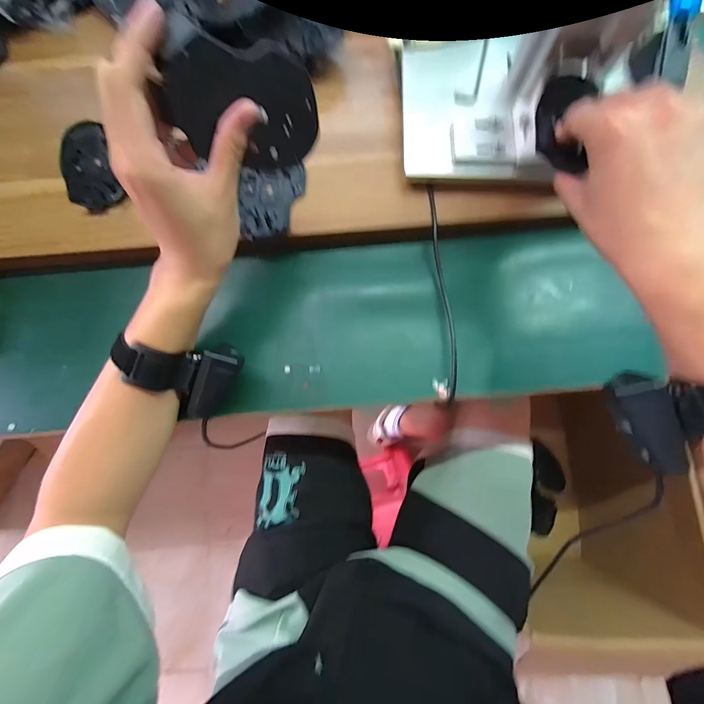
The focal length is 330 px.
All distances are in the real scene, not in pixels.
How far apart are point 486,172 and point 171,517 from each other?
3.660 feet

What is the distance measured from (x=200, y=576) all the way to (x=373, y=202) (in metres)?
1.122

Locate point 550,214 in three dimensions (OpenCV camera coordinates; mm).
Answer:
(199, -139, 330)

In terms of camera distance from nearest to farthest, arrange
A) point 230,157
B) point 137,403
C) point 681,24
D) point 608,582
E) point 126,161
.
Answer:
1. point 126,161
2. point 230,157
3. point 137,403
4. point 681,24
5. point 608,582

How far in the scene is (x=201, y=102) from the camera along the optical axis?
210 mm

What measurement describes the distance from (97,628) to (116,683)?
0.121 ft

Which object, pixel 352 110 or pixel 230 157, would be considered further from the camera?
pixel 352 110

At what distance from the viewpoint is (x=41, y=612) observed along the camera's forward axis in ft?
0.702

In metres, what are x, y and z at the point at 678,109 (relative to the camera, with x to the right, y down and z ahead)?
(0.200, -0.148, 0.201)

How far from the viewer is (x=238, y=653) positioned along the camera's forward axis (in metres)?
0.381

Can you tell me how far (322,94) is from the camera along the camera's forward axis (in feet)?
1.241

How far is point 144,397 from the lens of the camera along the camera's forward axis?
0.284m

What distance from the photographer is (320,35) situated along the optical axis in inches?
14.68

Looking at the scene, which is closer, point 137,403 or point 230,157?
point 230,157

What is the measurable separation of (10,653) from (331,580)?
28.7 centimetres

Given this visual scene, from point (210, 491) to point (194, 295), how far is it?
929 mm

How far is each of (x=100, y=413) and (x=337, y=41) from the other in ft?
1.544

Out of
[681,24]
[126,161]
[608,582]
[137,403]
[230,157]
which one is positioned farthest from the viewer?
[608,582]

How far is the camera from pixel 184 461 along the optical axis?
959mm

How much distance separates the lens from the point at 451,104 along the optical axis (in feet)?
1.169

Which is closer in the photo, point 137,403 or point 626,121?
point 626,121

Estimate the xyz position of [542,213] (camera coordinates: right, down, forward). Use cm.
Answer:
(19.3, -14.1, 33.4)

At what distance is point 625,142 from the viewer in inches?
8.19
